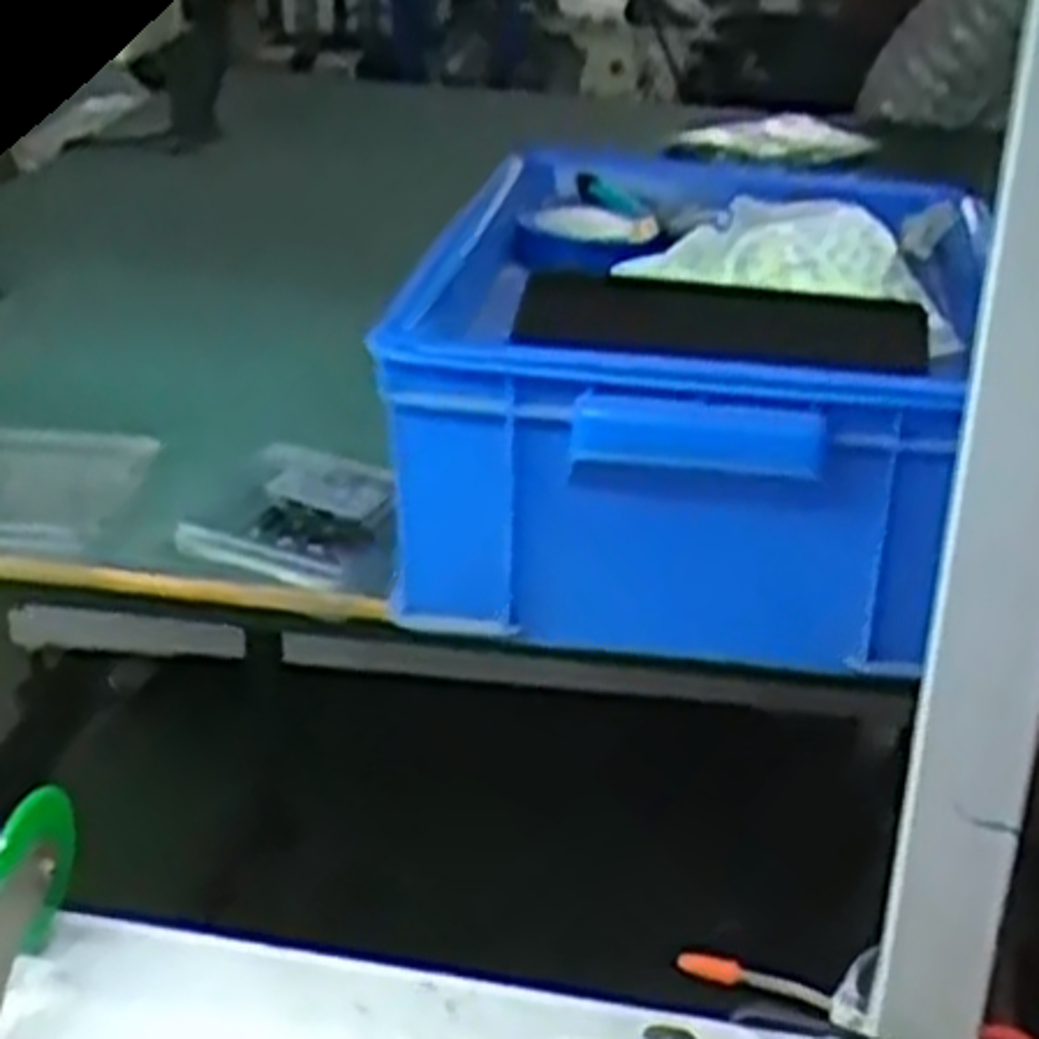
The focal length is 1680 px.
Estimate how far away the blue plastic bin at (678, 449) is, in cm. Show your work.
Edges: (365, 347), (970, 347)
Physical span ≈ 28.1 cm
Apparent span = 970 - 365 = 605 px
Depth = focal length * physical span / apparent span = 1680 * 28.1 / 605 = 78.0 cm
